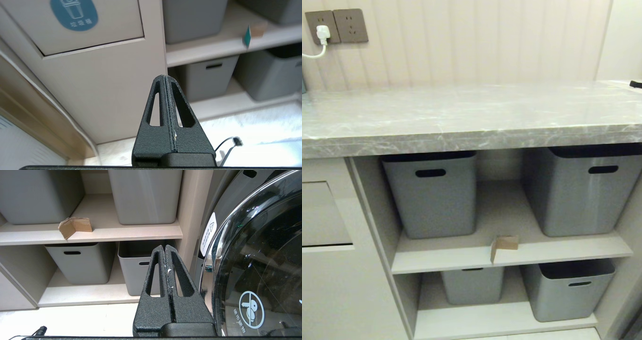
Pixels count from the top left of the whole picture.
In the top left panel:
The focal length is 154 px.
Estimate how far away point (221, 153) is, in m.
0.68
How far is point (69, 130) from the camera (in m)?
0.65
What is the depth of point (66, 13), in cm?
36.6
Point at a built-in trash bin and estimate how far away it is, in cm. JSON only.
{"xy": [113, 21], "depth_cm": 40.0}
